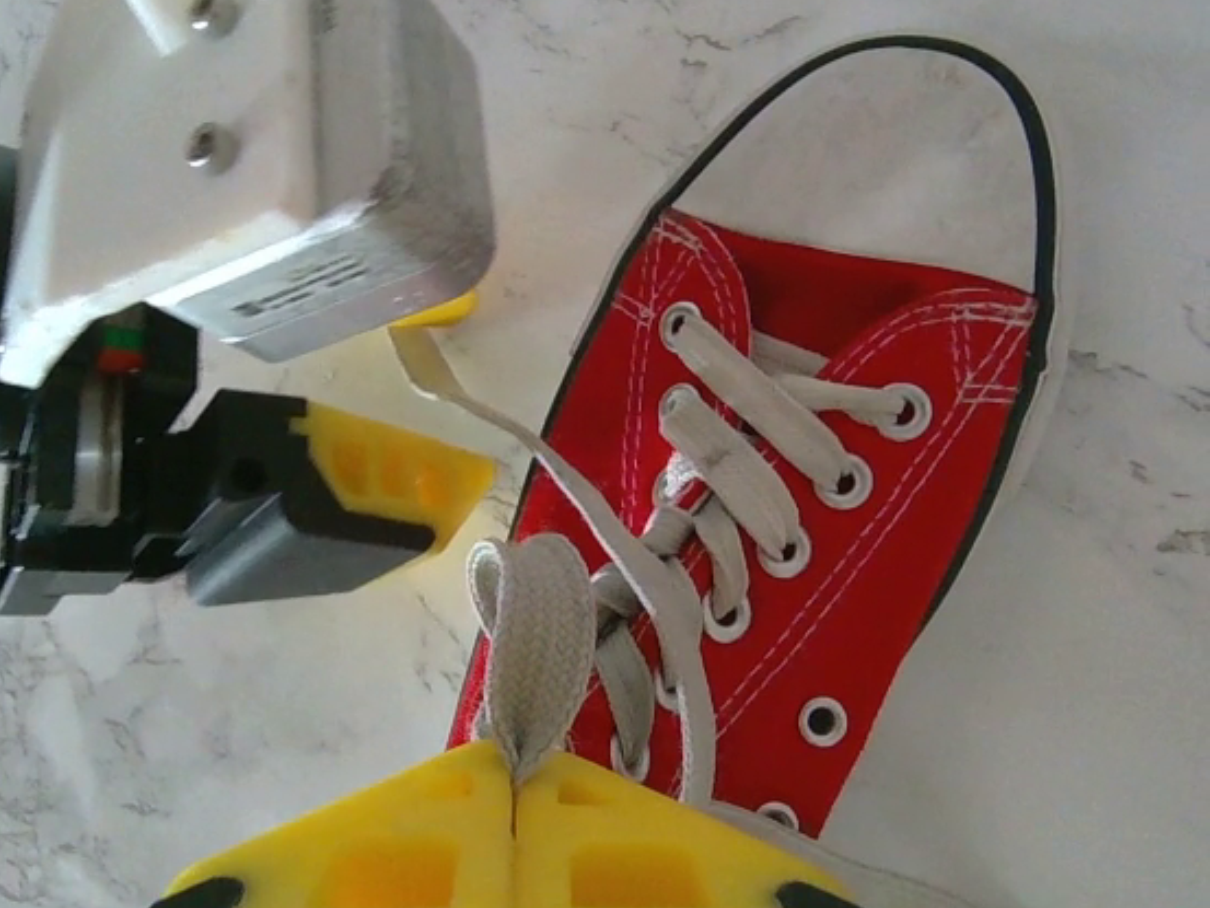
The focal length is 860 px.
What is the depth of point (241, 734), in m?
0.227
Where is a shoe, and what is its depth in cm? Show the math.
Position in the image: (808, 390)
Edges: (584, 335), (985, 521)
Size in pixels = sqrt((985 - 584)^2 + (521 - 335)^2) = 442 px
Physical size ≈ 8.3 cm
Depth = focal length * physical size / size in pixels = 860 * 8.3 / 442 = 16.1 cm
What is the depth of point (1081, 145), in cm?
18.2
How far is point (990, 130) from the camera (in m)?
0.188
